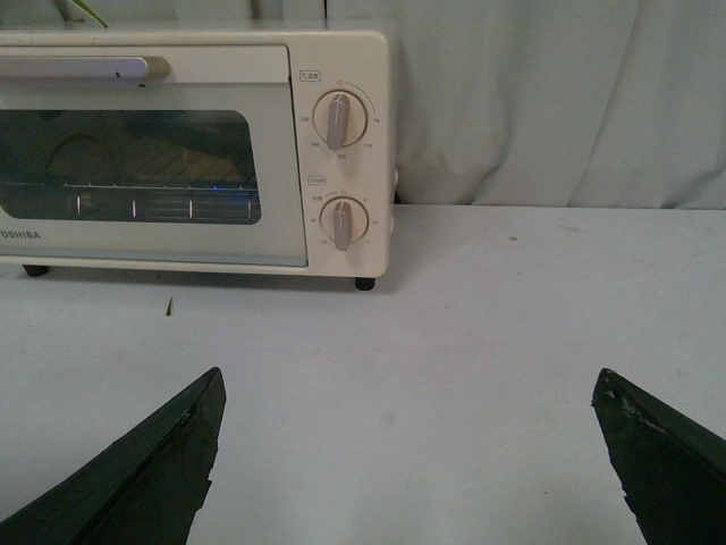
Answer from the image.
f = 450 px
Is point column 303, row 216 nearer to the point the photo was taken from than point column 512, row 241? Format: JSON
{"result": true}
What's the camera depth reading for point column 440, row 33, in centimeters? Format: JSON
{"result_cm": 43.6}
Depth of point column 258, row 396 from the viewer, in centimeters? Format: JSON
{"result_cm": 29.3}
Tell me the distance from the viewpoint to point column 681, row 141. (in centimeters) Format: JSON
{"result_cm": 47.8}
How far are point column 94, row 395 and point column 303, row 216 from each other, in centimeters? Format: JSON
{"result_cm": 18.7}
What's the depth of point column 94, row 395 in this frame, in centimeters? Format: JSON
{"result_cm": 29.5}
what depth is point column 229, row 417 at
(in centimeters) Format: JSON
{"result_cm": 27.9}
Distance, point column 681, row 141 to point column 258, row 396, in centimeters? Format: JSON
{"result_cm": 50.1}
